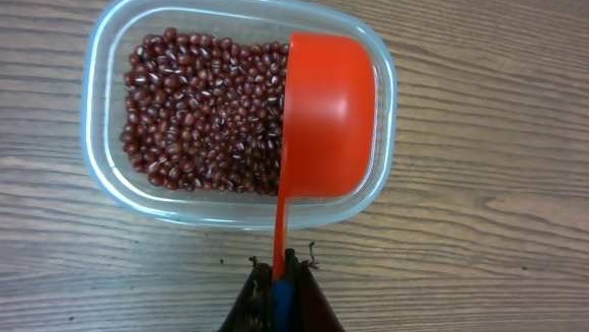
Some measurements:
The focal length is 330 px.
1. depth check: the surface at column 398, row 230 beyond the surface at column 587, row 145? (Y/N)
N
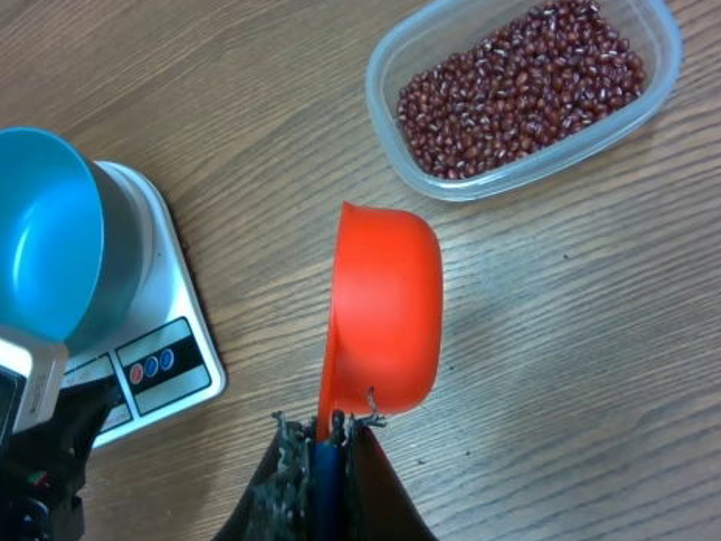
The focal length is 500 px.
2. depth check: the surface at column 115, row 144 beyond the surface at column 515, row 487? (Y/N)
Y
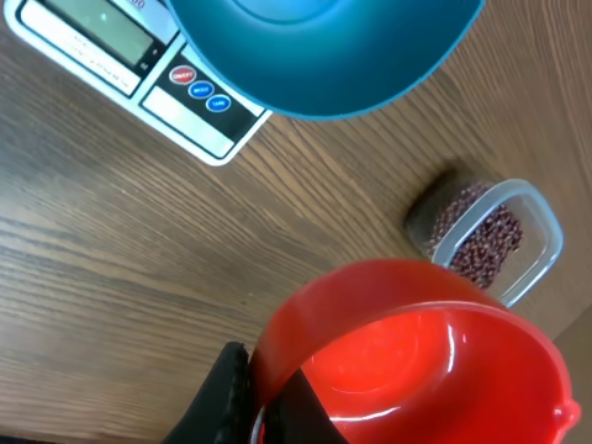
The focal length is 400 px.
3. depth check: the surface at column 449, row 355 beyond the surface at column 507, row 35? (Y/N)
N
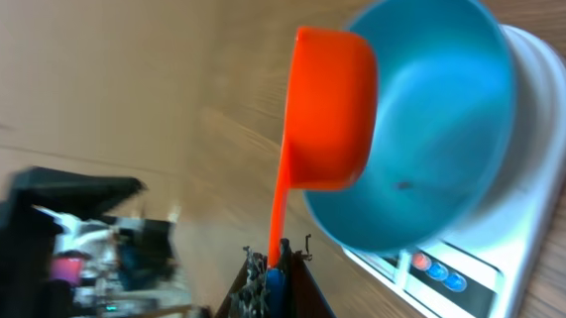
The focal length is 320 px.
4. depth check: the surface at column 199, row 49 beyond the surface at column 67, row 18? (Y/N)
Y
